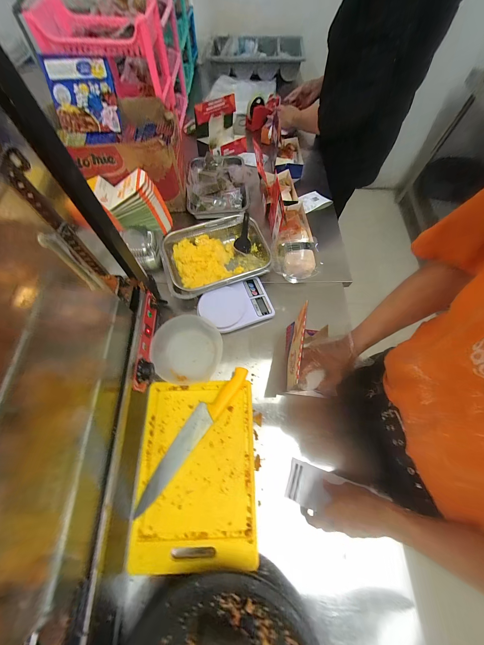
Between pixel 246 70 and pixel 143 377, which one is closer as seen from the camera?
pixel 143 377

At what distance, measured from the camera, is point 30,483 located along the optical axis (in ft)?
1.116

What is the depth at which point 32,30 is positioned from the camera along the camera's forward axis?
0.567m

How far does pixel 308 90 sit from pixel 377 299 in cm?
151.1

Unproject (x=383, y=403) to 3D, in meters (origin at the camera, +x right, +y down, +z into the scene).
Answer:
(0.328, 0.188, 0.523)

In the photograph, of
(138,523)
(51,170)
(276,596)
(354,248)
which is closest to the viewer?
(51,170)

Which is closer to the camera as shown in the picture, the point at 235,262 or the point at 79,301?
the point at 79,301

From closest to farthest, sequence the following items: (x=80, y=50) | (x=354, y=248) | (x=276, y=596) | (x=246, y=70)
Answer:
(x=276, y=596)
(x=80, y=50)
(x=246, y=70)
(x=354, y=248)

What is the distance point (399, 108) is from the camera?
0.887 metres

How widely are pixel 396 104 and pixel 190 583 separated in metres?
1.527

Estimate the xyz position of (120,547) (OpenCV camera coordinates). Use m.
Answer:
(-0.229, 0.425, 0.425)

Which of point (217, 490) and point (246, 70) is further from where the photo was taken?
point (246, 70)

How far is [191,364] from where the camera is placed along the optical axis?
577 millimetres

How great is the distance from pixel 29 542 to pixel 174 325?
0.411 metres

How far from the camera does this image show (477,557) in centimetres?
29.0

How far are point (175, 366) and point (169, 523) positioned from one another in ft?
1.026

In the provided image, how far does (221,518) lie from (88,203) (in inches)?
24.12

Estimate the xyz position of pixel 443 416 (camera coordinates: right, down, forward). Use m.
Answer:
(0.251, 0.117, 0.280)

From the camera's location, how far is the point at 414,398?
1.116ft

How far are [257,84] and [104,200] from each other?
1087mm

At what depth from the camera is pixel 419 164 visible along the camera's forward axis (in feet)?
5.642

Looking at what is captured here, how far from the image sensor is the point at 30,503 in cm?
32.8

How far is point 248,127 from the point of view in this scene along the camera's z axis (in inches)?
39.02
